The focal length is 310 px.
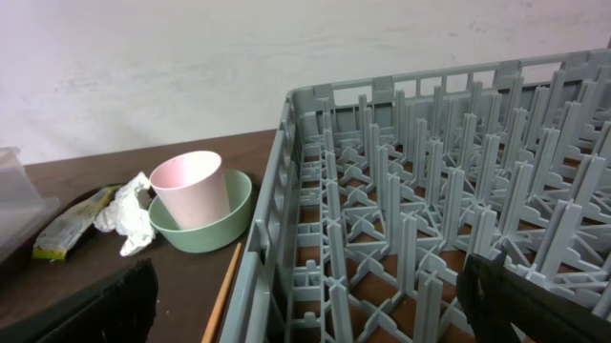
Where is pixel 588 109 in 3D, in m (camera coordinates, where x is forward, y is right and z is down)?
(0.386, 0.360, -0.077)

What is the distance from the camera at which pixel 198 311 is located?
0.281m

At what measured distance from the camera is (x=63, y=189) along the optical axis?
1.764ft

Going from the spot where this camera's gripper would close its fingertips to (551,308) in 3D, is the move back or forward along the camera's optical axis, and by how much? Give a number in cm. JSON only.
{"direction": "back", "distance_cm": 3.2}

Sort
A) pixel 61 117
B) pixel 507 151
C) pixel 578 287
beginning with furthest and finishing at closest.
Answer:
pixel 61 117 > pixel 507 151 > pixel 578 287

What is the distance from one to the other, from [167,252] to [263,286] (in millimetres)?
202

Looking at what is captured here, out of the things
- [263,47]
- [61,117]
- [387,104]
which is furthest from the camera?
[61,117]

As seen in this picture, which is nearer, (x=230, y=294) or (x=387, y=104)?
(x=230, y=294)

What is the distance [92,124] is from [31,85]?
0.118 m

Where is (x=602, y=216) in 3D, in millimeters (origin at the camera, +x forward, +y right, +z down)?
(290, 283, 44)

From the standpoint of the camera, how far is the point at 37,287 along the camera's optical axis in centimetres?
33.6

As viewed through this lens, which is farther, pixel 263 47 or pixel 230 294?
pixel 263 47

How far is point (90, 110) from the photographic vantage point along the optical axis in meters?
0.605

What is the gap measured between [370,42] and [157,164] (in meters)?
0.444

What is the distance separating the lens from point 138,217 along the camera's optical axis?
13.60 inches

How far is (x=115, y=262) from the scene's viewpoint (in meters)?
0.351

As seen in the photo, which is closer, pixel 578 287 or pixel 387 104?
pixel 578 287

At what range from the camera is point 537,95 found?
0.382m

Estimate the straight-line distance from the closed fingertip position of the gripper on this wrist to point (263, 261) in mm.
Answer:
123

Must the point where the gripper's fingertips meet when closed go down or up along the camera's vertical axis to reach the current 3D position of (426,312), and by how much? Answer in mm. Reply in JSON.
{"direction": "down", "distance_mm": 53}

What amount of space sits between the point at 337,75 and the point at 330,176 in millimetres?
313

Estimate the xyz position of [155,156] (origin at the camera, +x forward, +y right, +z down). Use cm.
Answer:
(59.8, -28.6, -2.6)

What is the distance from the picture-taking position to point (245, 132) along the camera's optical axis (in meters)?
0.629

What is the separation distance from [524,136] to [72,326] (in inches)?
19.48

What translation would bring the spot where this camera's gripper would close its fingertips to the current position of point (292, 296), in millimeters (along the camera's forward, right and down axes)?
(166, -8, 72)

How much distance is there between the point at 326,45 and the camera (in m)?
0.545

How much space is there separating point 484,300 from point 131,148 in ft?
2.296
